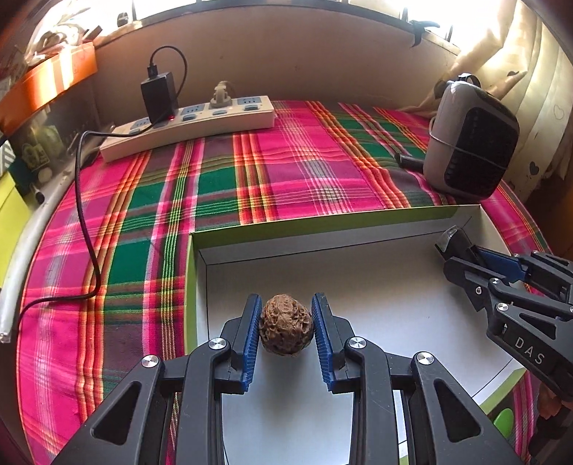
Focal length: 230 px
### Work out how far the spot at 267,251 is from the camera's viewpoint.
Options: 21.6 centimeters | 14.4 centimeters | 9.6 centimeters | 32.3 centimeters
14.4 centimeters

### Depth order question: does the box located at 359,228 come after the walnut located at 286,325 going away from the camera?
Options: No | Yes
Yes

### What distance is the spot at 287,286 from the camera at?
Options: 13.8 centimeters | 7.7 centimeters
13.8 centimeters

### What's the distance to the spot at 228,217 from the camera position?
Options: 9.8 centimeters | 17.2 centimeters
17.2 centimeters

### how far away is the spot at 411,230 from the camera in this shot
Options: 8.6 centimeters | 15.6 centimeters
15.6 centimeters

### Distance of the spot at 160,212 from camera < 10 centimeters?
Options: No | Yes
No

